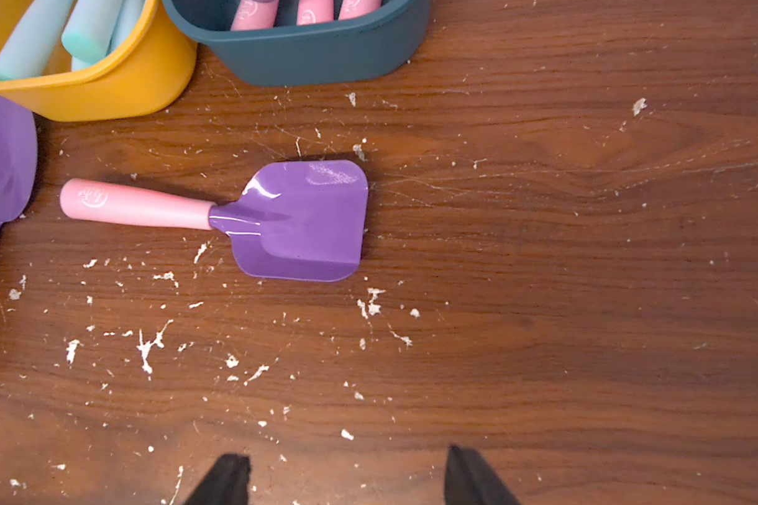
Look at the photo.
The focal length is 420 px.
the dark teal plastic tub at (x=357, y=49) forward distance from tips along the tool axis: 196 millimeters.
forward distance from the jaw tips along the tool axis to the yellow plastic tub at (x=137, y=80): 220 millimeters.
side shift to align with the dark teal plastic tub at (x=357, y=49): Right: 12 millimeters.
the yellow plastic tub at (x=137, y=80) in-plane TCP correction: Left: 129 millimeters, up: 53 millimeters.
